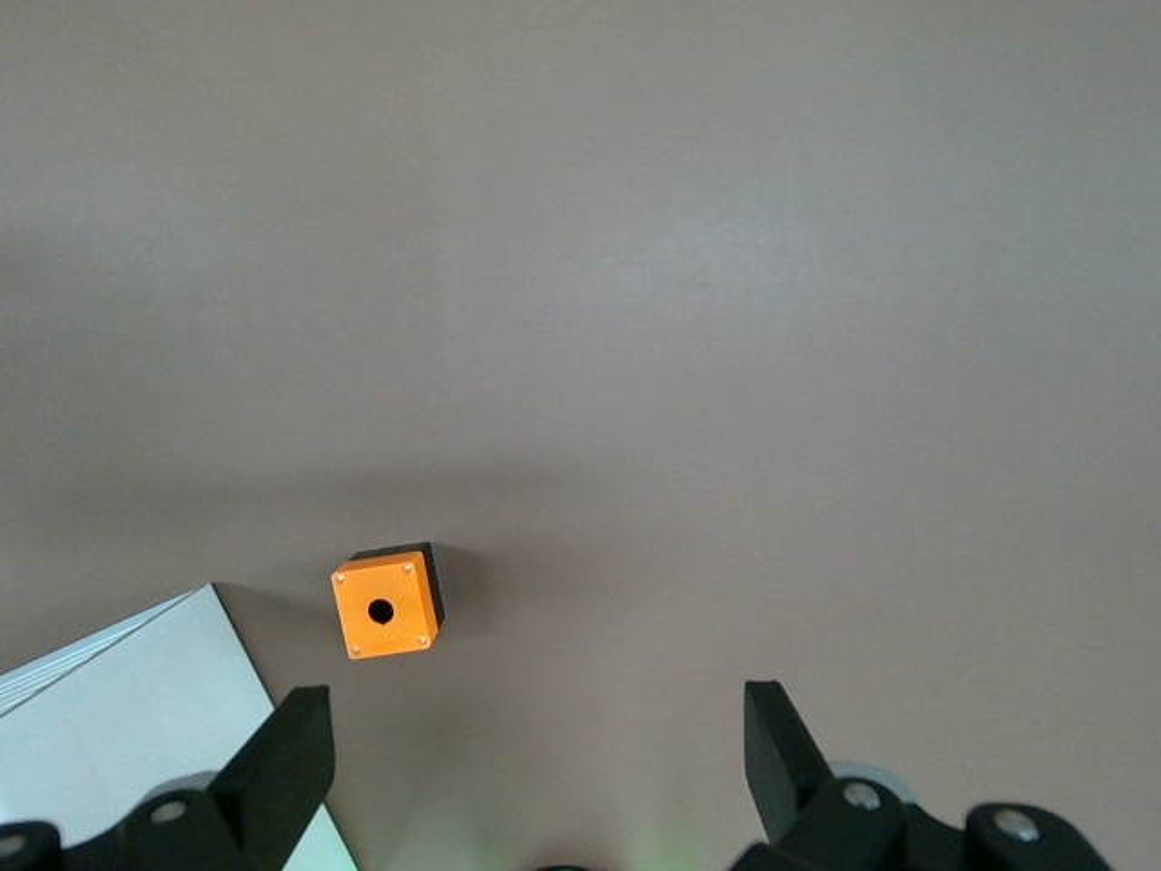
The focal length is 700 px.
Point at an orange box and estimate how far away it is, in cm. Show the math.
Location: (389, 599)
Endpoints: (338, 610), (438, 593)
Size in pixels = sqrt((438 - 338)^2 + (610 - 593)^2) = 101 px
True size ≈ 8.4 cm
Depth = focal length * true size / size in pixels = 700 * 8.4 / 101 = 58.2 cm
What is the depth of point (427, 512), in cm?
64.2
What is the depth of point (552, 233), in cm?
60.5
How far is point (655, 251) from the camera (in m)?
0.605
